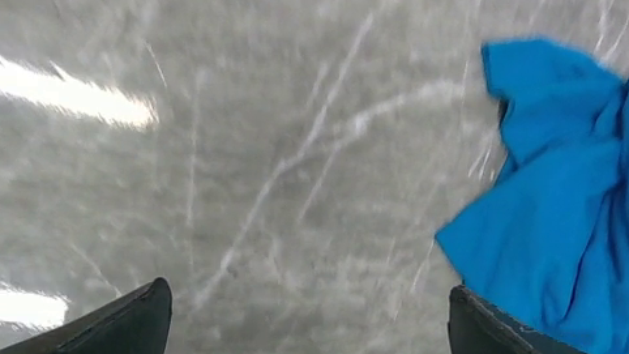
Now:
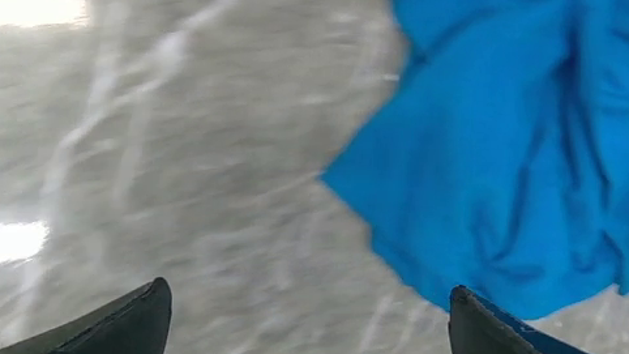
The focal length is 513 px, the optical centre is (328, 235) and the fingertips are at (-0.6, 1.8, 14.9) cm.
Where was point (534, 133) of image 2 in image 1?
[591, 233]
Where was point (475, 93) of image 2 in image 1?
[553, 195]
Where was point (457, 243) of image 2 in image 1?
[529, 306]
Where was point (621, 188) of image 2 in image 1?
out of view
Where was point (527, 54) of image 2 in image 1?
[591, 175]
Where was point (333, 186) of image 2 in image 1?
[441, 245]
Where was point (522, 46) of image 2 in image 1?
[588, 169]
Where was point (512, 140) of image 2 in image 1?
[575, 234]
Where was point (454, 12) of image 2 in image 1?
[542, 140]
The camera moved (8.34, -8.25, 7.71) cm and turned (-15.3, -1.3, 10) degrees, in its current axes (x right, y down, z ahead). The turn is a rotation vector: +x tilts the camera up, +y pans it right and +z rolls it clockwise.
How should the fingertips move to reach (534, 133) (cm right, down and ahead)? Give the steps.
In image 1: (591, 233)
Lens distortion: small
Corrected for the turn = (591, 233) rotated by (15.3, 1.3, -10) degrees = (603, 42)
Shift in y = 42 - 133 = -91 px
Pixels from centre = 42 - 235 = -193 px
Depth = (focal length * move down - pixels from centre * move ahead) / shift = (513 * (-8.25) - (-193) * 7.71) / (-91) = (-4232.25 - (-1488.03)) / (-91) = -2744.22 / (-91) = 30.2 cm
Right of the camera = (x - centre x) * depth / focal length = (534 - 328) * 30.2 / 513 = 12.1 cm
Down from the camera = (y - centre y) * depth / focal length = (133 - 235) * 30.2 / 513 = -6.0 cm
Offset = (right, down, depth) - fingertips = (12.1, -6.0, 30.2) - (-0.6, 1.8, 14.9) = (12.7, -7.8, 15.3) cm
Between the fingers? no
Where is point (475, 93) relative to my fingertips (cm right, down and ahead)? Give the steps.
In image 1: (553, 195)
Lens distortion: small
Corrected for the turn = (553, 195) rotated by (15.3, 1.3, -10) degrees = (560, 6)
Shift in y = 6 - 93 = -87 px
Pixels from centre = 6 - 235 = -229 px
Depth = (focal length * move down - pixels from centre * move ahead) / shift = (513 * (-8.25) - (-229) * 7.71) / (-87) = (-4232.25 - (-1765.59)) / (-87) = -2466.66 / (-87) = 28.4 cm
Right of the camera = (x - centre x) * depth / focal length = (475 - 328) * 28.4 / 513 = 8.1 cm
Down from the camera = (y - centre y) * depth / focal length = (93 - 235) * 28.4 / 513 = -7.9 cm
Offset = (right, down, depth) - fingertips = (8.1, -7.9, 28.4) - (-0.6, 1.8, 14.9) = (8.7, -9.7, 13.5) cm
Between the fingers? no
